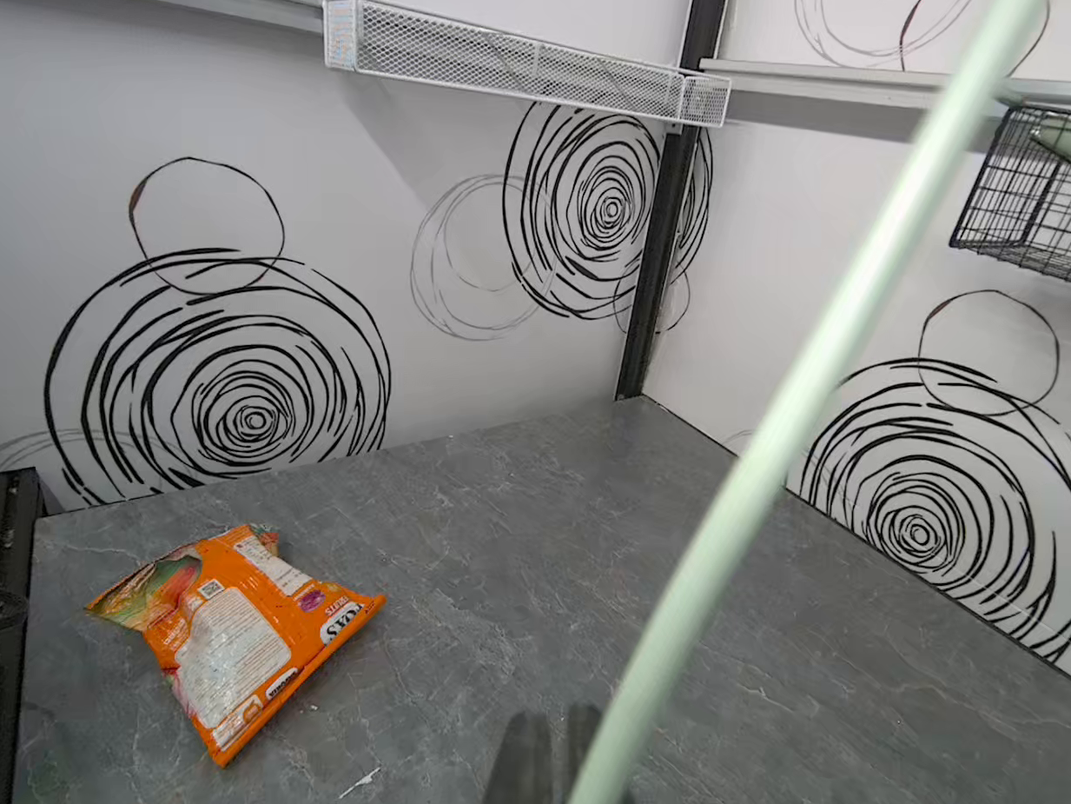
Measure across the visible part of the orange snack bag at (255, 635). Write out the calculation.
Real size ≈ 13.0 cm
Edge pixels: (172, 552), (302, 682)
Size in pixels = √((302 - 172)² + (682 - 552)²) = 184 px
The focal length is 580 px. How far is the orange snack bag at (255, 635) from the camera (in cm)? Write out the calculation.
Depth = focal length × real size / size in pixels = 580 × 13.0 / 184 = 41.0 cm
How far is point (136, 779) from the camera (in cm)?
32.6
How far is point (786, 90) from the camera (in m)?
0.652
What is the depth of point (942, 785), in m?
0.399
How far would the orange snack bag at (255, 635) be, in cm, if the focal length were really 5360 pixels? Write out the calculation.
Depth = focal length × real size / size in pixels = 5360 × 13.0 / 184 = 378.7 cm
